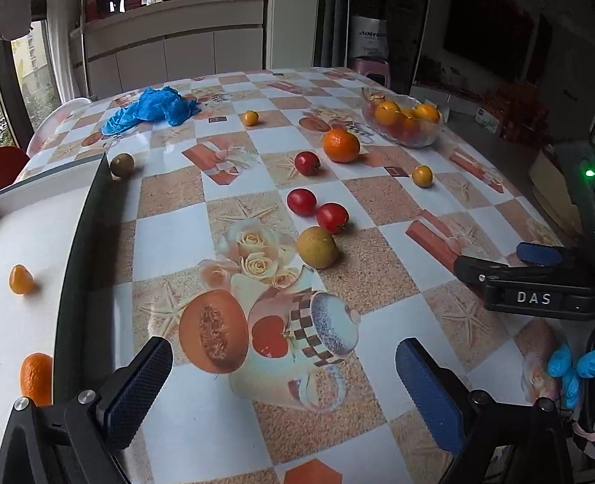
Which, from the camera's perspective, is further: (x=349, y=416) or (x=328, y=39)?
(x=328, y=39)

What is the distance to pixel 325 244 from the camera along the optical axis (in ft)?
0.554

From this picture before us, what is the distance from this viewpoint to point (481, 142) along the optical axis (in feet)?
6.399

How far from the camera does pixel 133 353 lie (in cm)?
12.7

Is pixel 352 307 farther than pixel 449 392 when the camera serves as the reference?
Yes

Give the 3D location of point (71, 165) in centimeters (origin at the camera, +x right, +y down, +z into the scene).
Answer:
(-23.5, -8.6, 20.2)

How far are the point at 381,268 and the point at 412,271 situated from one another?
0.026m

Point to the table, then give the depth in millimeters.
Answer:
[202,452], 97 millimeters

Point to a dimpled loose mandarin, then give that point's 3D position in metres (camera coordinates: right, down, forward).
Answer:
(340,146), at (0.043, -0.096, 0.257)

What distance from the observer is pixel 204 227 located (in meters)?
0.198

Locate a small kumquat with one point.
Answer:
[19, 280]

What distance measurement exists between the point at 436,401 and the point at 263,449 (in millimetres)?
87

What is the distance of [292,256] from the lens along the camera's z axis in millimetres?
187

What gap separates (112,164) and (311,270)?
23.0cm

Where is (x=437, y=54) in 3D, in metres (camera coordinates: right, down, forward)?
(1.390, -1.859, 1.922)

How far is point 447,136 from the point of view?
377mm

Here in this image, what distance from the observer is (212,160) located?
264 millimetres

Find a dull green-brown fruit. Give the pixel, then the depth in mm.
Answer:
[123, 164], 229 mm

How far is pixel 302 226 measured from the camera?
20.8 centimetres

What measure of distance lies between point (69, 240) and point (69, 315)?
9.8 cm

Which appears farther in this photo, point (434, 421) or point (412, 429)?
point (412, 429)
